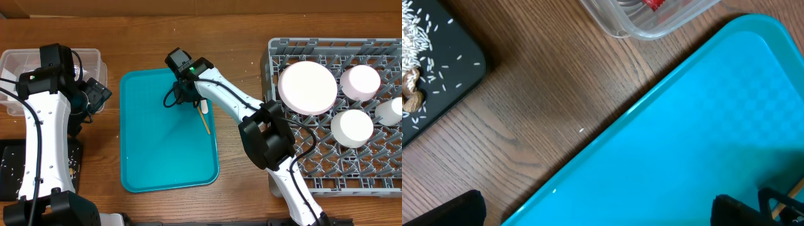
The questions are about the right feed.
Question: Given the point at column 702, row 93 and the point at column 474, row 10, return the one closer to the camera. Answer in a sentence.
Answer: Measured from the camera, the closer of the point at column 702, row 93 and the point at column 474, row 10 is the point at column 474, row 10.

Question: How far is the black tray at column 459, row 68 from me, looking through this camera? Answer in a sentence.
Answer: Measured from the camera, the black tray at column 459, row 68 is 232 mm away.

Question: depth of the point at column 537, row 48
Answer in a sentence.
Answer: The point at column 537, row 48 has a depth from the camera of 239 mm.

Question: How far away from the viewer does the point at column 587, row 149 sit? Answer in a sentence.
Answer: From the viewpoint of this photo, the point at column 587, row 149 is 258 mm away.

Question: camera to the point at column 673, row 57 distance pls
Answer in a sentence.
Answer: Looking through the camera, the point at column 673, row 57 is about 257 mm away.

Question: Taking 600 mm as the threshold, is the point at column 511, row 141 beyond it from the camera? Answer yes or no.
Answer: No.

